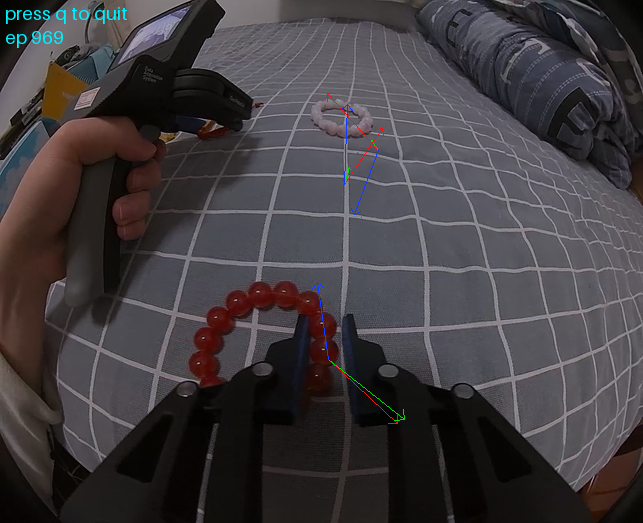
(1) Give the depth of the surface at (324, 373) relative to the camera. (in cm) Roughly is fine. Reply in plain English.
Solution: The camera is 10 centimeters from the surface at (324, 373).
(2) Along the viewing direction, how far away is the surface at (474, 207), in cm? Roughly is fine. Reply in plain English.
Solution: 17 centimeters or so.
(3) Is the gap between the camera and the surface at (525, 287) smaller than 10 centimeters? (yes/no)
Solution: no
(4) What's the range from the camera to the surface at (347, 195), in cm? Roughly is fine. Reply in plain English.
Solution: It's about 17 centimeters away.
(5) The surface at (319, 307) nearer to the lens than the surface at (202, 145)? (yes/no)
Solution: yes
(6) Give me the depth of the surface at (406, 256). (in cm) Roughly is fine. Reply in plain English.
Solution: Approximately 14 centimeters.
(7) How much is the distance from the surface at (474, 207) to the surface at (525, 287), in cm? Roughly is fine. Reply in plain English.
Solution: 7 centimeters
